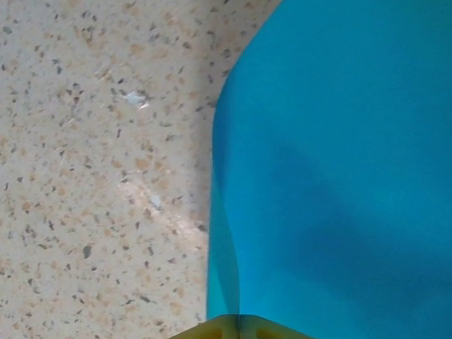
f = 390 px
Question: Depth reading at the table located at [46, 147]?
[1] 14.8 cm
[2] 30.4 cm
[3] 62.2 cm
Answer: 1

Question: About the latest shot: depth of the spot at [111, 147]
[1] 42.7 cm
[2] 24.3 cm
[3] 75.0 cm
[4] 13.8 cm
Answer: 4

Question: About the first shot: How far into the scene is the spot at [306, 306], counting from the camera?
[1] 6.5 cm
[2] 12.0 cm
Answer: 2

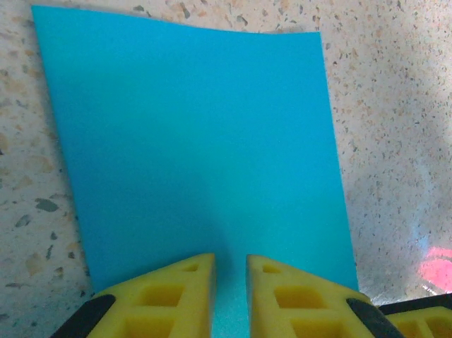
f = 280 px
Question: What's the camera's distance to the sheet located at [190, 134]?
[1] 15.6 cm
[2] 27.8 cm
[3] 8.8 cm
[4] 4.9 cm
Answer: 3

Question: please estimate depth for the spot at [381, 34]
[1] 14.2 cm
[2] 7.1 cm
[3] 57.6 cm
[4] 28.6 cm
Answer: 1

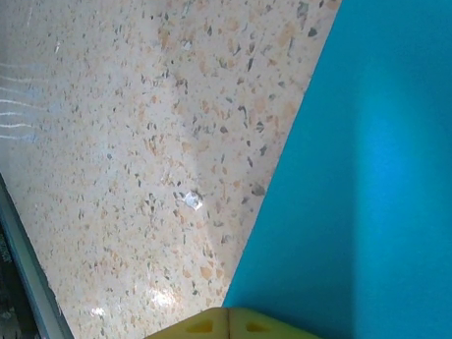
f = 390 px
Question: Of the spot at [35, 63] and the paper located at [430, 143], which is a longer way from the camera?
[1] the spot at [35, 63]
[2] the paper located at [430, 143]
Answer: 1

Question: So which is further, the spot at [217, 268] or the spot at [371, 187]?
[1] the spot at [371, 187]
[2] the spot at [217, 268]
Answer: 2

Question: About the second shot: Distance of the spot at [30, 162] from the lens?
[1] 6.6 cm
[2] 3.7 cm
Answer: 1

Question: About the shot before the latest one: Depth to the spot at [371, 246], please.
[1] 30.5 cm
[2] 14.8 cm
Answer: 2

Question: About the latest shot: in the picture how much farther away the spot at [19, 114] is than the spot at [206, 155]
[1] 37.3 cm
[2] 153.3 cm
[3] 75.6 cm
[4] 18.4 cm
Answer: 4

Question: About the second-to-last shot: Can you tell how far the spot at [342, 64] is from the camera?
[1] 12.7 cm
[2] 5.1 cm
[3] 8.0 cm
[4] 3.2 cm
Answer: 1

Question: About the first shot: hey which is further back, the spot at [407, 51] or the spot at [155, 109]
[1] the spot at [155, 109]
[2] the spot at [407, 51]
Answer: 1

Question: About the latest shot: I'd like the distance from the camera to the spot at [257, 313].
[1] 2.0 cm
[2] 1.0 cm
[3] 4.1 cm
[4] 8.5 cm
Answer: 4

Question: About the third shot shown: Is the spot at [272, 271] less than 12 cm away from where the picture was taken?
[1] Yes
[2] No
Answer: 1

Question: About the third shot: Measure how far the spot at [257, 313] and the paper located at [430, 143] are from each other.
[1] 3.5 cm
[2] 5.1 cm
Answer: 2

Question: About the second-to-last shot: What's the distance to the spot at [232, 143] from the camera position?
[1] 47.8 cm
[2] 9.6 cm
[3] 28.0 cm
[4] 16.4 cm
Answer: 2

